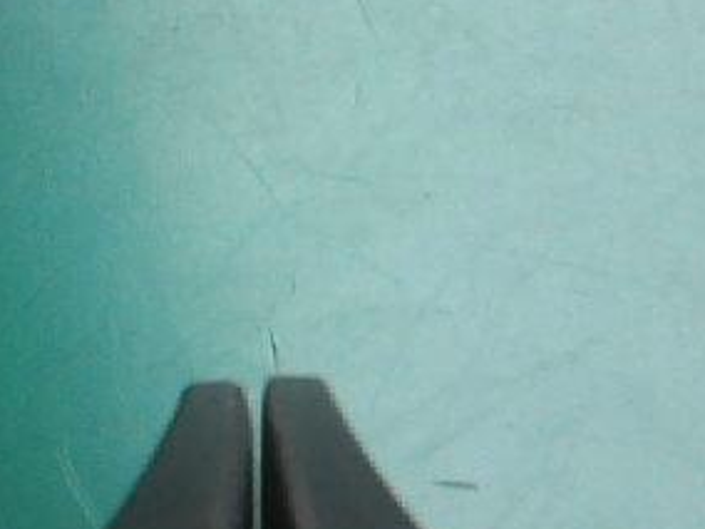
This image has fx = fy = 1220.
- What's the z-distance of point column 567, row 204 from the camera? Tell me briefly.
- Estimated at 309 mm.
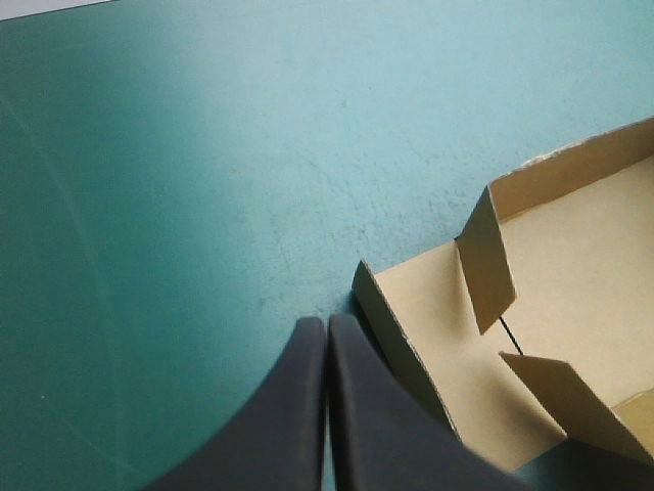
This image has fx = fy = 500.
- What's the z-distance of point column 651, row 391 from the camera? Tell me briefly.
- Estimated at 403 mm.
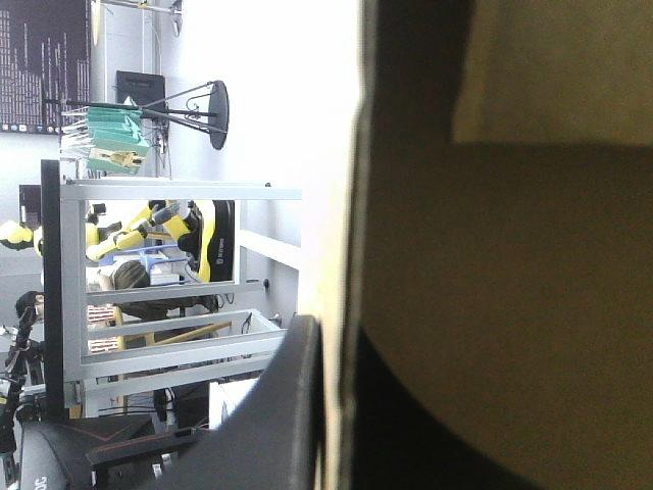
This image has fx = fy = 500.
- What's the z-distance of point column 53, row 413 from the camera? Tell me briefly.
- Estimated at 1518 mm.
